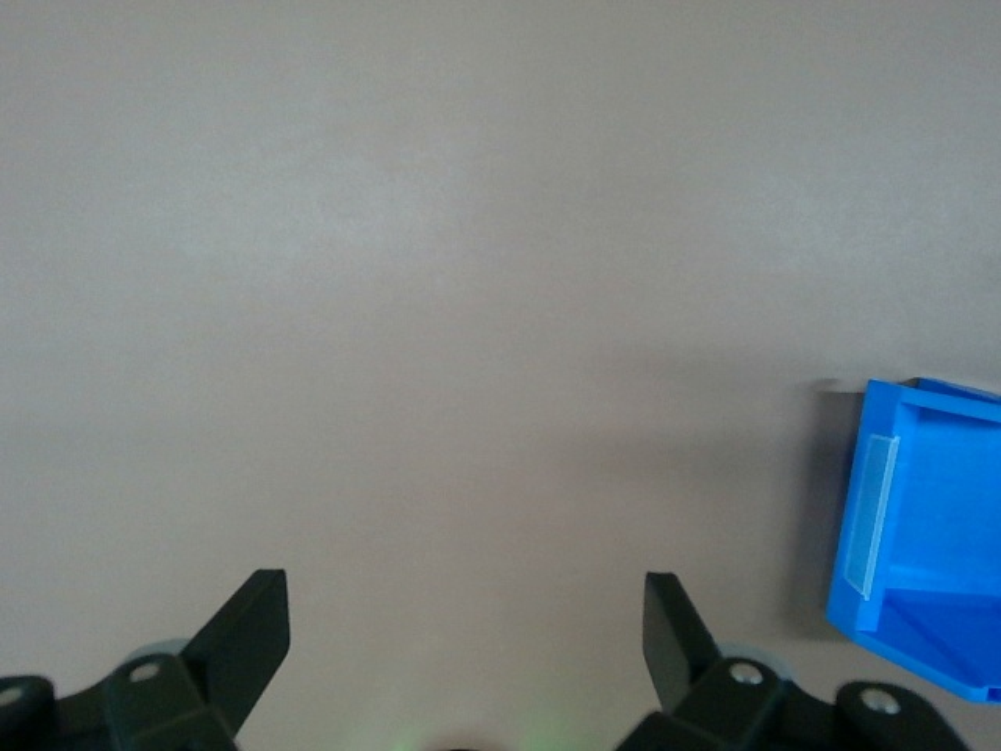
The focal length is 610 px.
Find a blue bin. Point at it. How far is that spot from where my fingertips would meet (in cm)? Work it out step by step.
Where the fingertips would meet: pixel (467, 611), depth ≈ 16.4 cm
Blue bin: pixel (915, 587), depth ≈ 61.7 cm
Ahead = object depth − fingertip depth = 61.7 − 16.4 = 45.3 cm
Right of the fingertips ≈ 43.3 cm
Down from the fingertips ≈ 14.9 cm
Straight-line distance = √(ahead² + right² + down²) = √(45.3² + 43.3² + 14.9²) = 64.4 cm
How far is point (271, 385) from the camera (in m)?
0.616
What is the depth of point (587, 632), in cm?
64.4
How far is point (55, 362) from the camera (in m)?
0.622
